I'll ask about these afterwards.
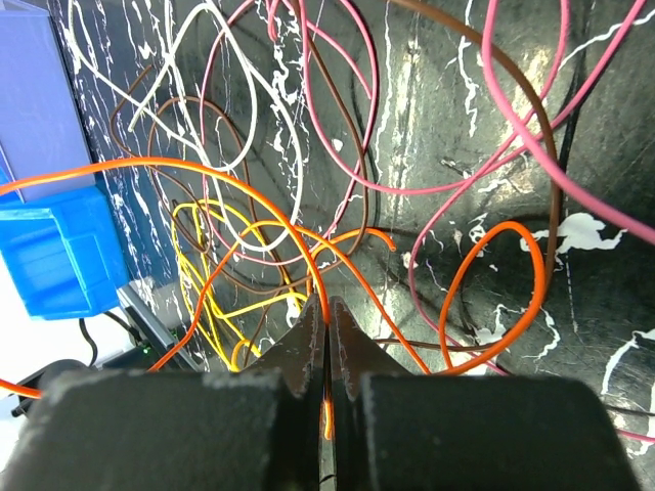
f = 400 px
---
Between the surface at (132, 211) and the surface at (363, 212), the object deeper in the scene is the surface at (132, 211).
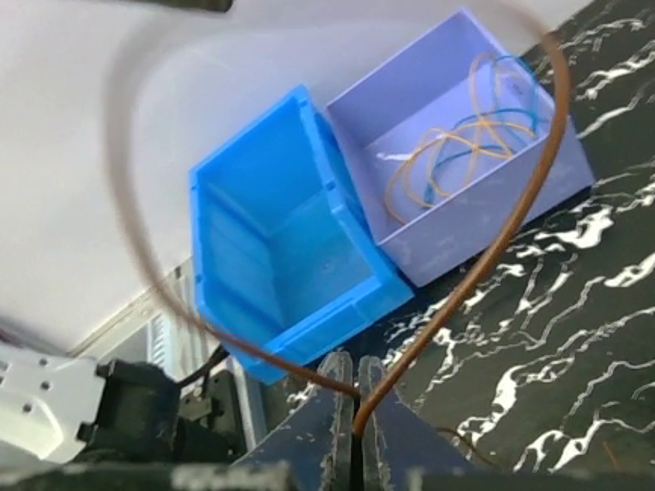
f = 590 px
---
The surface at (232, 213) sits 64.0 centimeters from the camera.
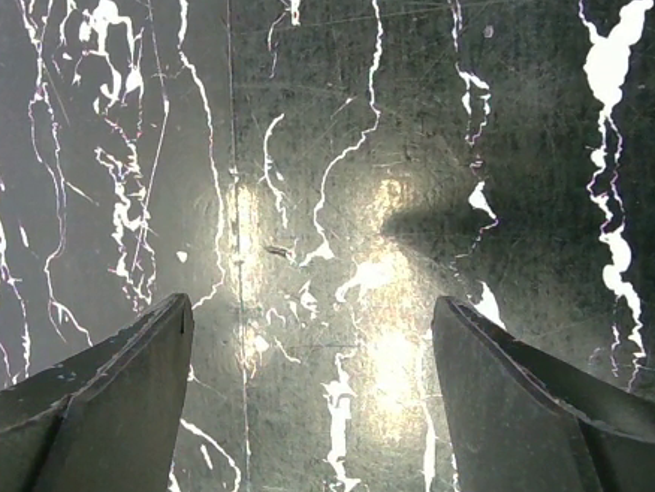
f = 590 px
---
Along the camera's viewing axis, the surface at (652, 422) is 7.2 centimeters out.
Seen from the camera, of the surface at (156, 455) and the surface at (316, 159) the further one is the surface at (316, 159).
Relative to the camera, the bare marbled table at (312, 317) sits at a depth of 21.6 centimeters.
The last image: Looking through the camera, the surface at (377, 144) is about 19.2 centimeters away.
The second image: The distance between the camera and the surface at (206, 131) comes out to 66.1 centimeters.
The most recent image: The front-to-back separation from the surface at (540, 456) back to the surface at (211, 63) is 13.5 centimeters.
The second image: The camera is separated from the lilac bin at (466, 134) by 57.6 centimeters.
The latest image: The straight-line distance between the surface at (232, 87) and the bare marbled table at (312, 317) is 9.0 centimeters.
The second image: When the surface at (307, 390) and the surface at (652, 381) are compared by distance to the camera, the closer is the surface at (307, 390).
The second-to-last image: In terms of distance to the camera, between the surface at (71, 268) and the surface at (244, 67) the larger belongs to the surface at (71, 268).
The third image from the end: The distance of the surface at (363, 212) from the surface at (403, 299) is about 3.5 centimeters.
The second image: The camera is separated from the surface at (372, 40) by 63.3 centimeters.
